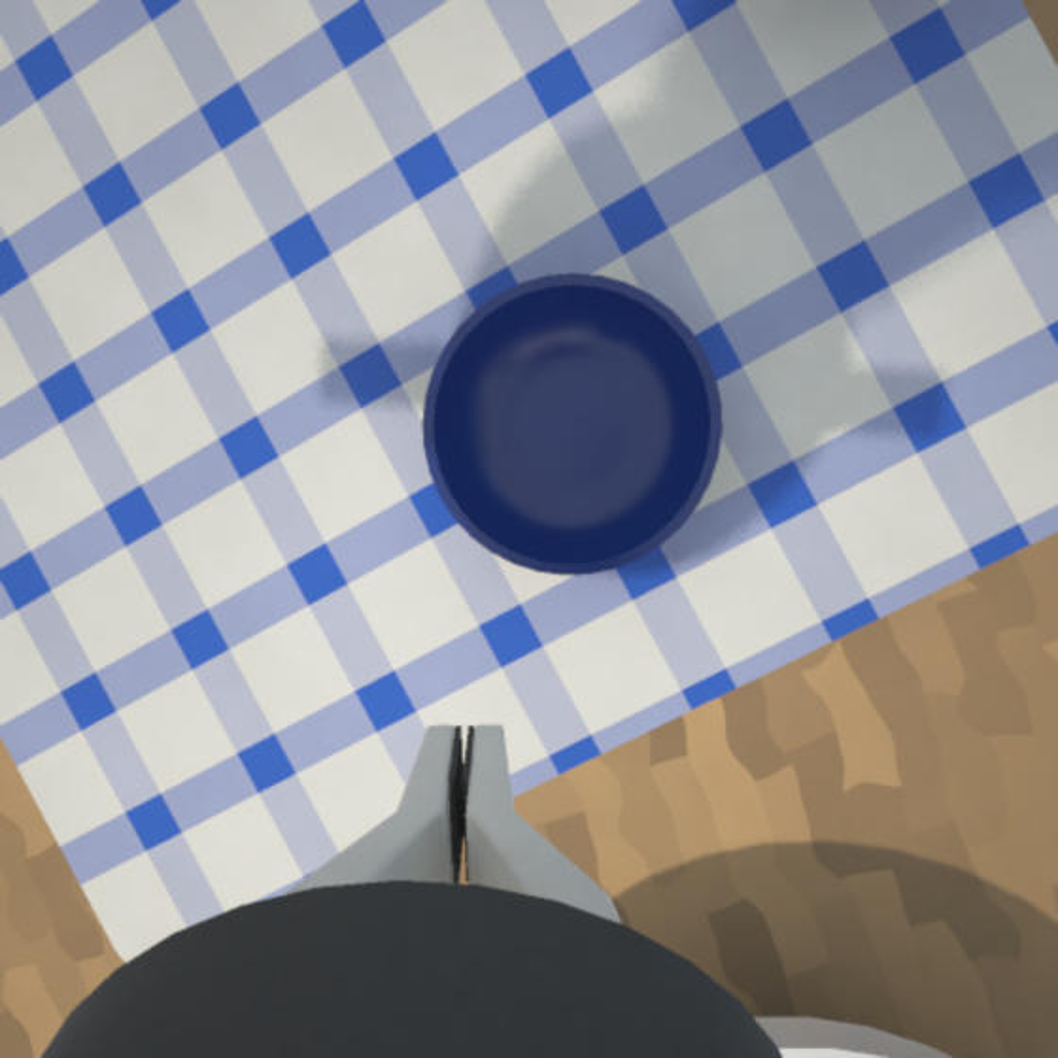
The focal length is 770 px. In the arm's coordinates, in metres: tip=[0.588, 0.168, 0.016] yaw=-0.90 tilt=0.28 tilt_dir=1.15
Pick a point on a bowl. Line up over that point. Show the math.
Bowl: at (571, 424)
Going straight down, the gripper lands at: (532, 651)
Gap right in the picture ~ 0.012 m
Gap up in the picture ~ 0.067 m
Picture right, in the arm's axes = (cos(yaw), sin(yaw)) = (cos(-0.90), sin(-0.90)) = (0.622, -0.783)
Picture up, in the arm's axes = (-sin(yaw), cos(yaw)) = (0.783, 0.622)
Move = gap right * picture right + gap up * picture up = 0.012 * (0.622, -0.783) + 0.067 * (0.783, 0.622) = (0.060, 0.032) m
New position = tip + move = (0.588, 0.168) + (0.060, 0.032) = (0.648, 0.200) m
Distance to move = sqrt(0.060**2 + 0.032**2) = 0.068 m
Lined up before the move (within 0.02 m)? 0.068 >= 0.02, so no
